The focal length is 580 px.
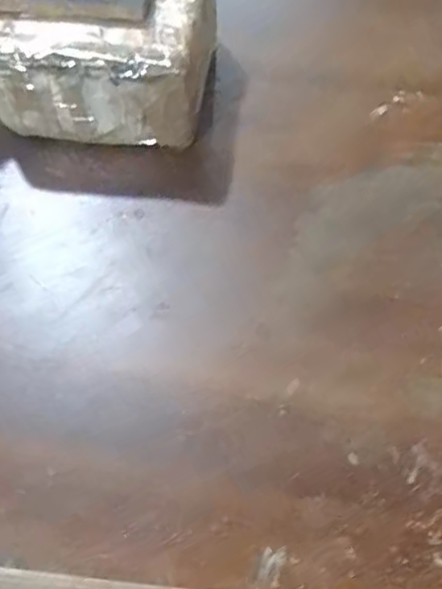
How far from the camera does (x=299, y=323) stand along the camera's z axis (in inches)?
20.59

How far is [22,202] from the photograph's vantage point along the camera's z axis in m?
0.605

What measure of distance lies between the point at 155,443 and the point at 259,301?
163 mm

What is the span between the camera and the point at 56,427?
0.471m

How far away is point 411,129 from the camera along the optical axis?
644 millimetres

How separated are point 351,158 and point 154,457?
371 millimetres

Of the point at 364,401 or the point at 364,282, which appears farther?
the point at 364,282

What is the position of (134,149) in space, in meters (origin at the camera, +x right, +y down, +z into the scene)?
(-0.092, -0.148, 0.636)

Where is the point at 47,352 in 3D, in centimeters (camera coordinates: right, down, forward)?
(-15.7, 5.5, 51.2)

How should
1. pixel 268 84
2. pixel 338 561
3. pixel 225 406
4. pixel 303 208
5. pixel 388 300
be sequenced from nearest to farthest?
pixel 338 561, pixel 225 406, pixel 388 300, pixel 303 208, pixel 268 84

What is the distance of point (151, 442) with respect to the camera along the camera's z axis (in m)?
0.461

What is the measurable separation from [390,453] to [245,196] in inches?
11.43

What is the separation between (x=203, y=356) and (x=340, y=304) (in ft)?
0.442

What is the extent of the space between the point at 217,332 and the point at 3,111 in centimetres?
33.4

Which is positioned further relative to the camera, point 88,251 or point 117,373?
point 88,251

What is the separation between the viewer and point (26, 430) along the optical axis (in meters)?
0.468

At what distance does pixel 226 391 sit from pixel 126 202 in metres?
0.231

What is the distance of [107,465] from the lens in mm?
450

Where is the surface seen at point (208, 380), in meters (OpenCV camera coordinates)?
(-0.012, 0.077, 0.491)

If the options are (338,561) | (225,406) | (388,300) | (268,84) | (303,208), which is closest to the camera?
(338,561)

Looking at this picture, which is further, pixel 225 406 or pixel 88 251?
pixel 88 251

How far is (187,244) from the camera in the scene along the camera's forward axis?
57.0cm

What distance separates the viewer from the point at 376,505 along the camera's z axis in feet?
1.419
